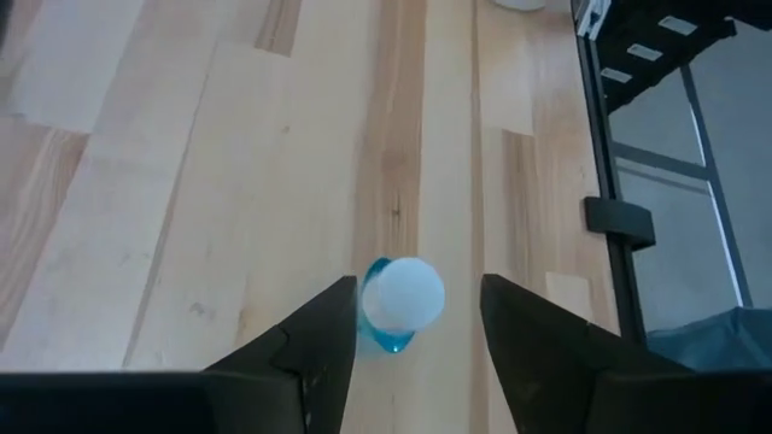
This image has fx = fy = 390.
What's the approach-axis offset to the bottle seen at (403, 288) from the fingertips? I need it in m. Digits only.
0.011

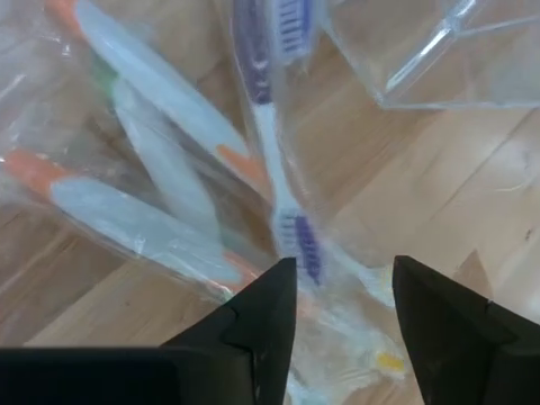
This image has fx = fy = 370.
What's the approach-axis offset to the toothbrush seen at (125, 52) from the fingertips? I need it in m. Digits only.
0.019

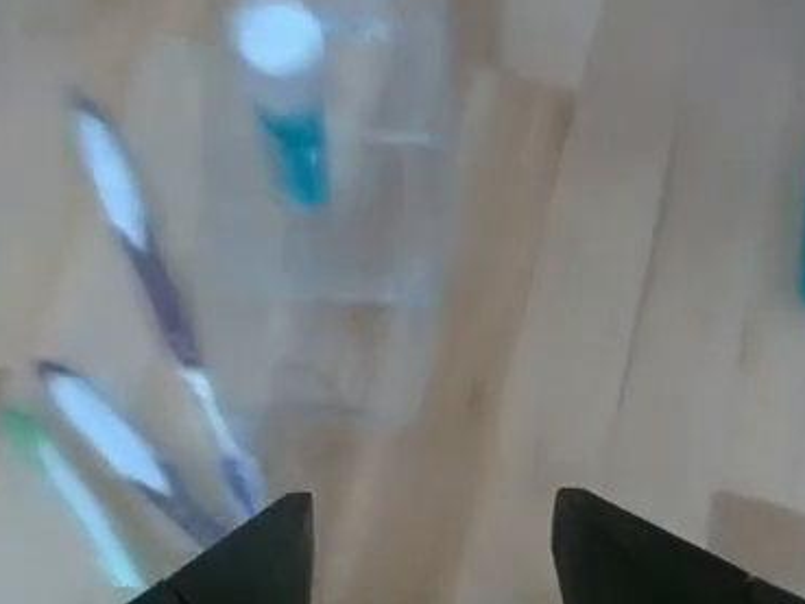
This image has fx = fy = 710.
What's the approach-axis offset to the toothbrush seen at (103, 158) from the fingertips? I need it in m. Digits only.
0.189

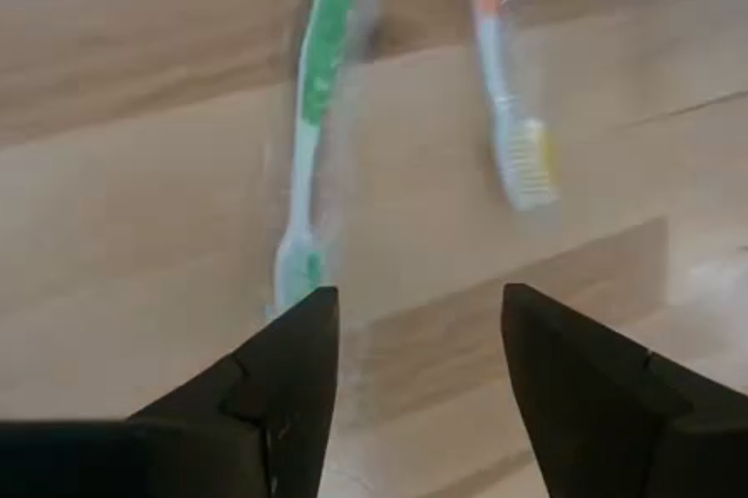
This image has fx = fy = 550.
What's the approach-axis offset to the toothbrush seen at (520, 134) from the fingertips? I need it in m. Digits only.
0.097

